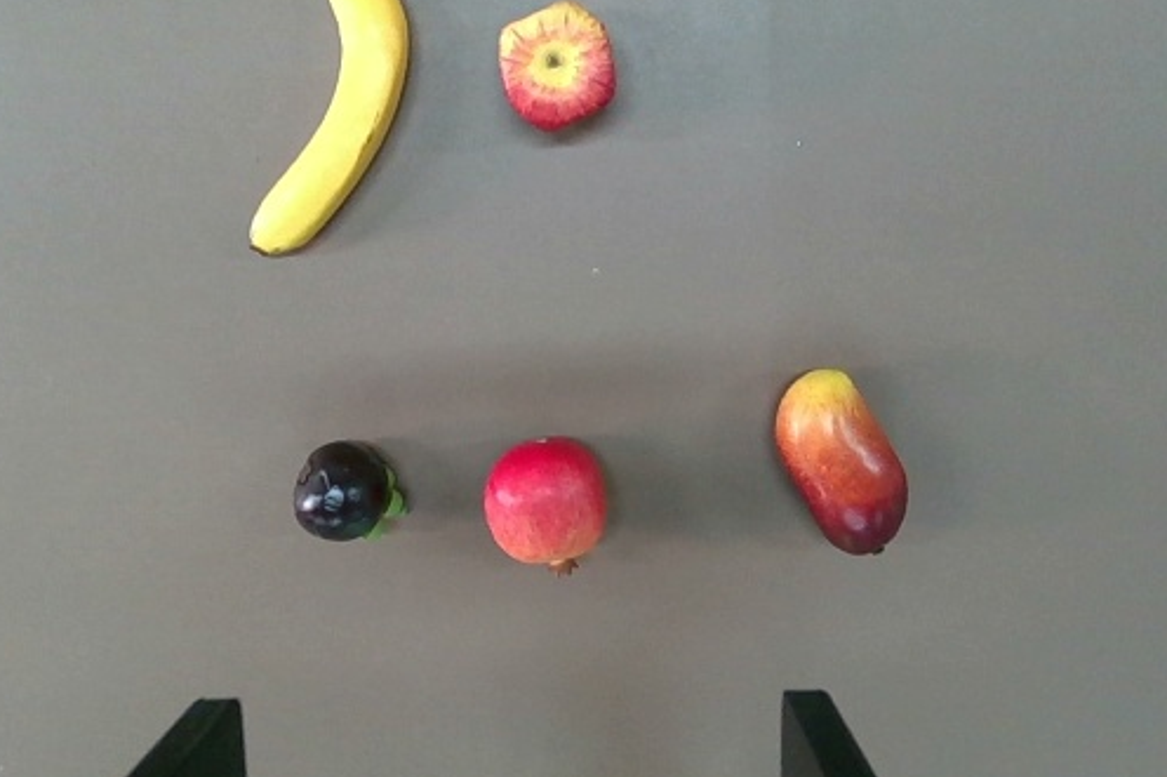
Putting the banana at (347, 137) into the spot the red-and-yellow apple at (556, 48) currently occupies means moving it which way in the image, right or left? right
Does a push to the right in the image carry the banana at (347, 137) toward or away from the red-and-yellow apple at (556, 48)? toward
